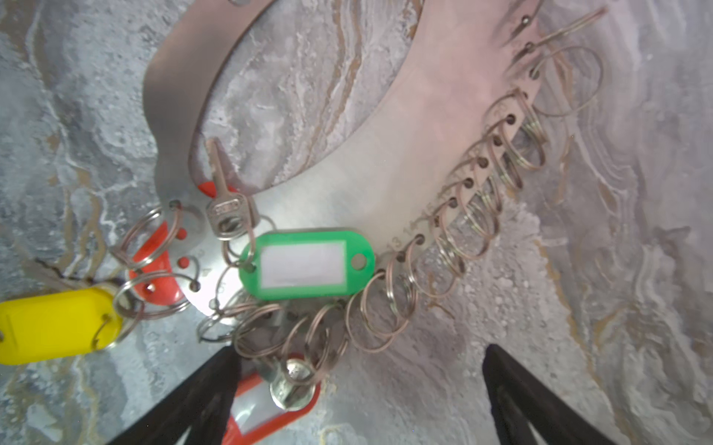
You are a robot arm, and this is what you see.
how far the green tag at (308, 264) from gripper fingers roughly 3.8 centimeters
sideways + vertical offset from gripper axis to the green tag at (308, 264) Go 1.7 centimeters left and 3.1 centimeters up.
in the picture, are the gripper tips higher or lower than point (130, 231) The gripper tips are lower in the picture.
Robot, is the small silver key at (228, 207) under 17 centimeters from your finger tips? Yes
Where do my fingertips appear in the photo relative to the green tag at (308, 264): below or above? The fingertips appear below the green tag at (308, 264) in the photo.
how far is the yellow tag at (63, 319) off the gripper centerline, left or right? Maybe 10.2 centimeters left.
